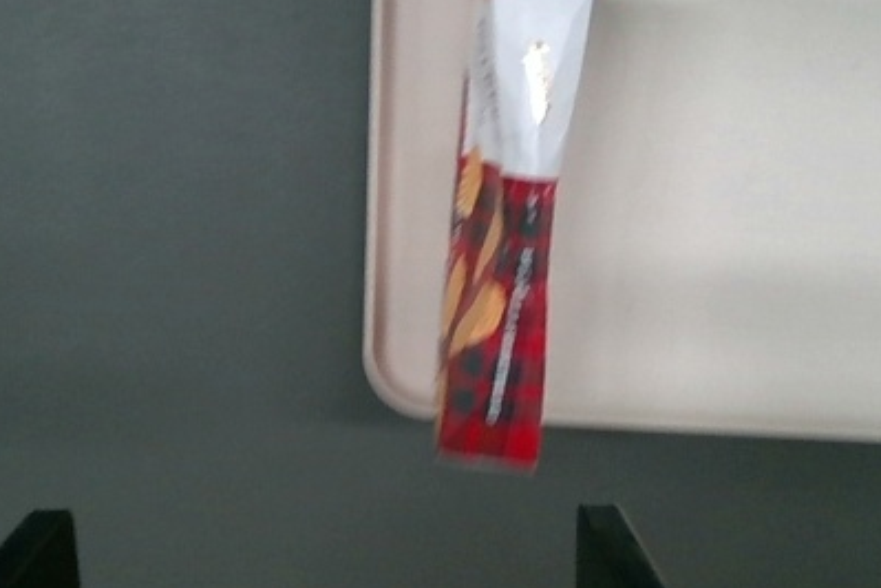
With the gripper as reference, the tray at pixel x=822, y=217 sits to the right.
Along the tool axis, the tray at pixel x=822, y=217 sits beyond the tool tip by 26 centimetres.
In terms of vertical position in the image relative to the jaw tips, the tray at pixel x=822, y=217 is further up.
